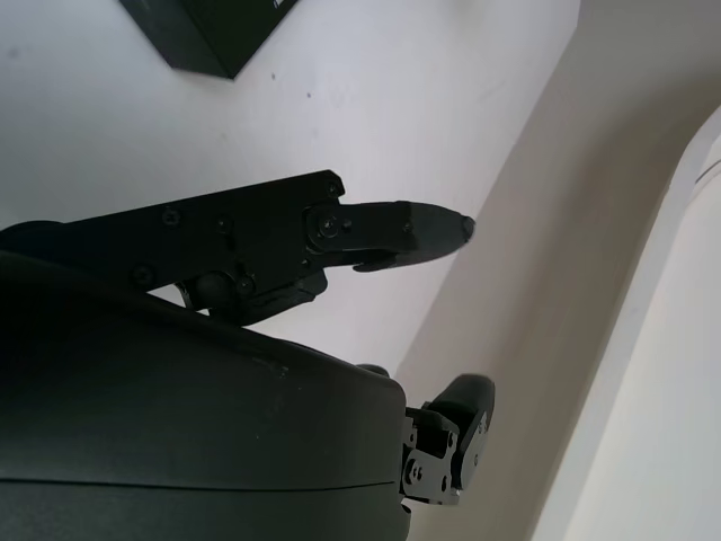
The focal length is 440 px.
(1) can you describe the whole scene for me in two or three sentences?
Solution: a black robotic gripper reaches in from the left over a pale, whitish surface with a few dark specks on it. part of a dark, boxy object shows at the top left. on the right there's a shaded beige area and a pale raised rim running diagonally.
(2) Kindly provide the distance between the box located at <214, 29> and the surface at <26, 91>. Answer in centimeters. Just the number.
Solution: 7.3
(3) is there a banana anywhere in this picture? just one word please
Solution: no
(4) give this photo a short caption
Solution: black robot gripper over a pale surface
